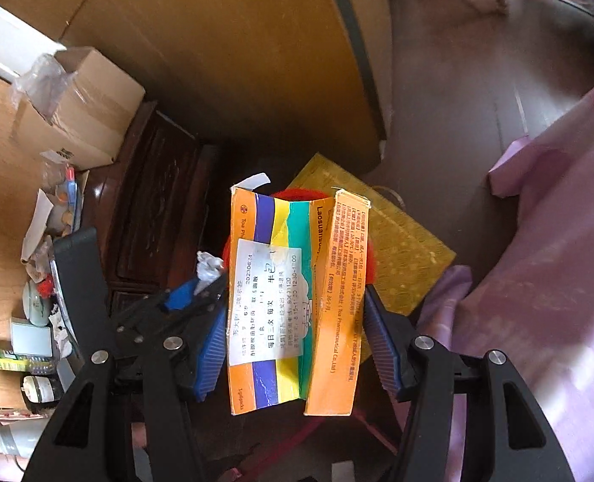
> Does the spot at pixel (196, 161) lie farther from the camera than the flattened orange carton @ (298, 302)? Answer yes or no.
yes
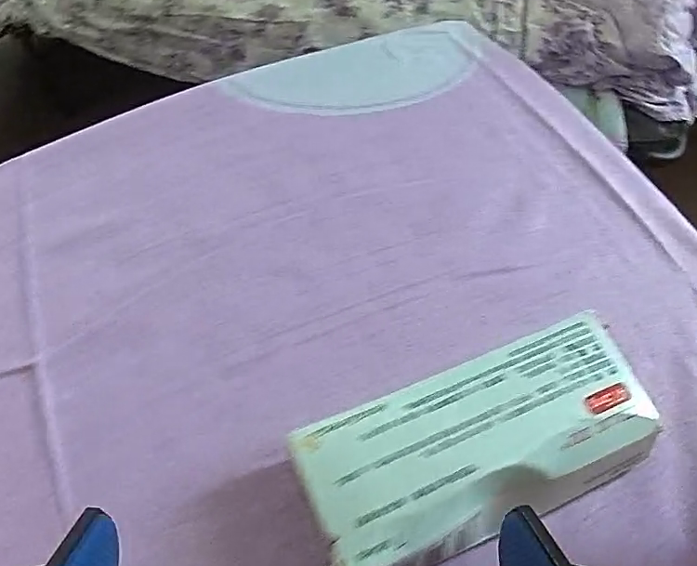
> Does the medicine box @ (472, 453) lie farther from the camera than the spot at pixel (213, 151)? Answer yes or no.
no
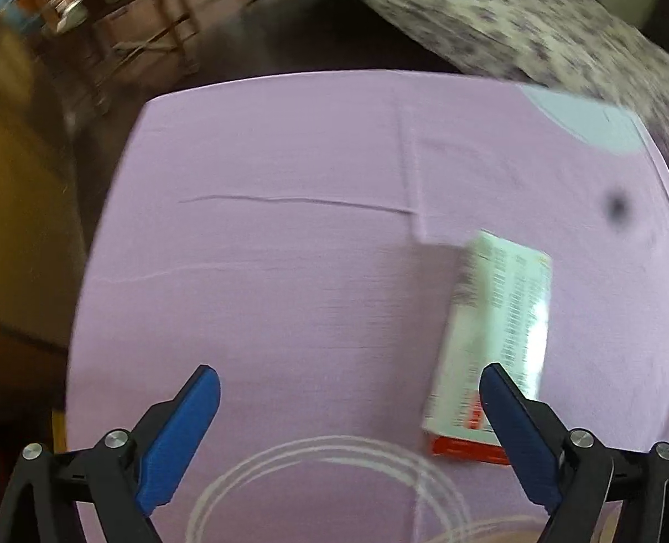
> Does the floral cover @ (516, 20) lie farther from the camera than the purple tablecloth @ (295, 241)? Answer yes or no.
yes
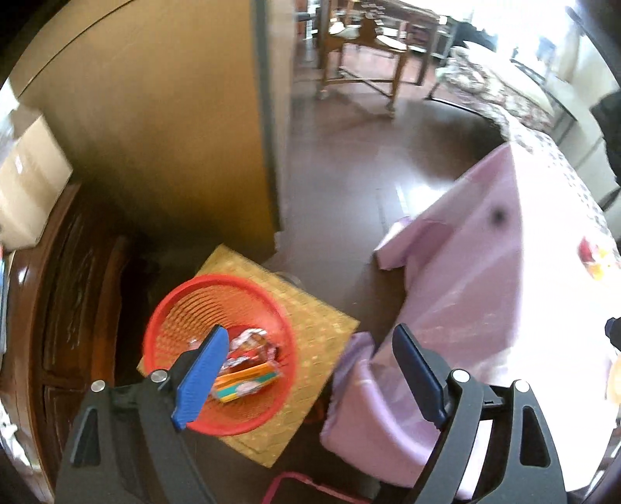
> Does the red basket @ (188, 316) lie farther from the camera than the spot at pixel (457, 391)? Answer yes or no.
yes
